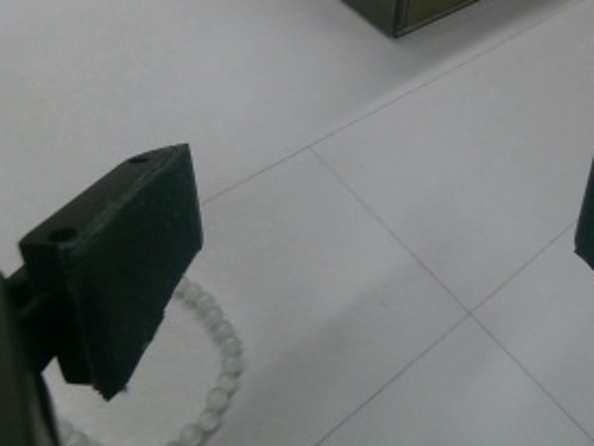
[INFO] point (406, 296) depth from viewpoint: 154 mm
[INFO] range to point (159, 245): 87 mm
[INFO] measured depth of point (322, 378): 141 mm
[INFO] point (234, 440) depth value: 133 mm
